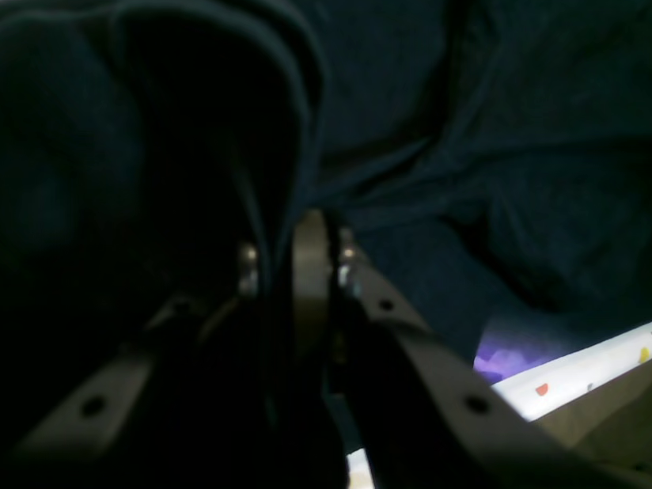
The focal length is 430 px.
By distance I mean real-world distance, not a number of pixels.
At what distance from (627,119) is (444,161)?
87 millimetres

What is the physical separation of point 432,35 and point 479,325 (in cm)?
12.0

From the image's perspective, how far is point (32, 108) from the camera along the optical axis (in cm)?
10.9

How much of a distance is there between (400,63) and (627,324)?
0.566ft

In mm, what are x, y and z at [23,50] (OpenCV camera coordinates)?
(-77, -50, 105)

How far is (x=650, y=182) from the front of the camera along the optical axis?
0.21 m

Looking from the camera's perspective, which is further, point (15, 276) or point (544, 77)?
point (544, 77)

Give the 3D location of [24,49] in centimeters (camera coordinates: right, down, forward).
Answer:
(-7.7, -5.0, 10.5)

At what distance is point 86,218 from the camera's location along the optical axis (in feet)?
0.40

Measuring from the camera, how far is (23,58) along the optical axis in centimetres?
10.5

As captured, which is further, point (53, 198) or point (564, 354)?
point (564, 354)

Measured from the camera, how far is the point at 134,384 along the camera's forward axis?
64 mm

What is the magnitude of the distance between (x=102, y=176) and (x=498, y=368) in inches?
7.12

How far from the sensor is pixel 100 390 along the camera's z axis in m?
0.06

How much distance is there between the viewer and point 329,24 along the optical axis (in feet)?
0.50

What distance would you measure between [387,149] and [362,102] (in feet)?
0.07

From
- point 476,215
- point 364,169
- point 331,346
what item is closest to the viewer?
point 331,346

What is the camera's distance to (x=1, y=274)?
0.375ft

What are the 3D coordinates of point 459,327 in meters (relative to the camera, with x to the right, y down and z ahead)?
(0.057, 0.036, 0.191)

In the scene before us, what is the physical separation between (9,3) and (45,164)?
57 millimetres

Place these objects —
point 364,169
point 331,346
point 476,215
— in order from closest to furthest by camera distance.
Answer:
1. point 331,346
2. point 364,169
3. point 476,215

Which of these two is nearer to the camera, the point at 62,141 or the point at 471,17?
the point at 62,141

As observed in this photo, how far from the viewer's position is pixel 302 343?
0.331ft
